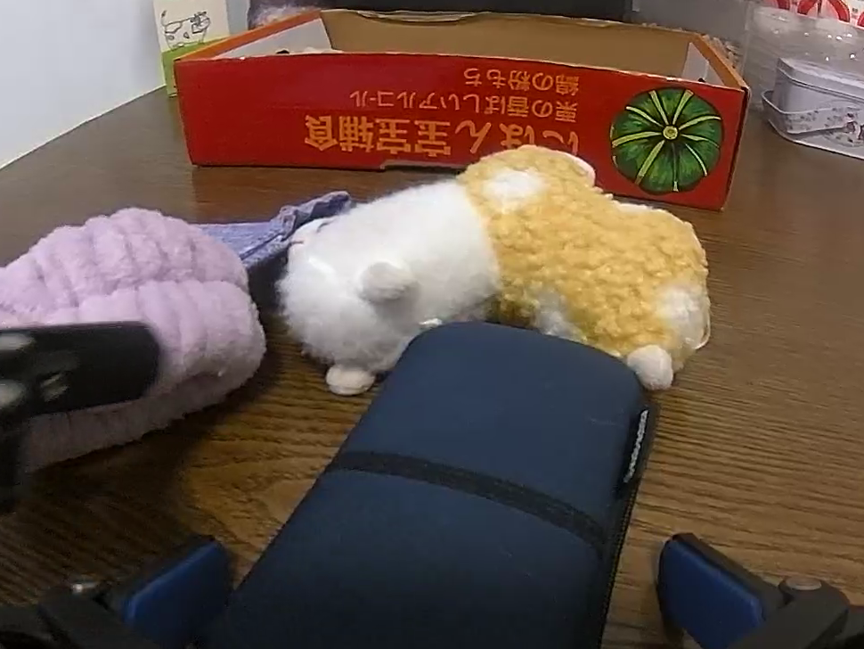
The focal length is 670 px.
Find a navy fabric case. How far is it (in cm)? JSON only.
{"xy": [436, 582], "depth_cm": 10.9}
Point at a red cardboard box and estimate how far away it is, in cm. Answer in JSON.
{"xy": [337, 86], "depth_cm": 32.9}
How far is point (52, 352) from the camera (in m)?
0.112
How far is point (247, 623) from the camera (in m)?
0.107
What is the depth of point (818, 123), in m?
0.439
